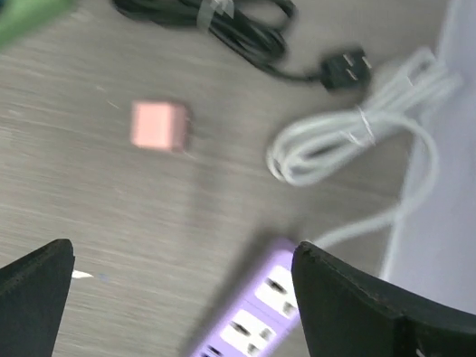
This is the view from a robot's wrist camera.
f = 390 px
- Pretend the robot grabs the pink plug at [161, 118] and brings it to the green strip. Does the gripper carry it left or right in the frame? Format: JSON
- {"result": "left"}
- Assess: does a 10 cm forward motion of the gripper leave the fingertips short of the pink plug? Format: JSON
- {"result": true}
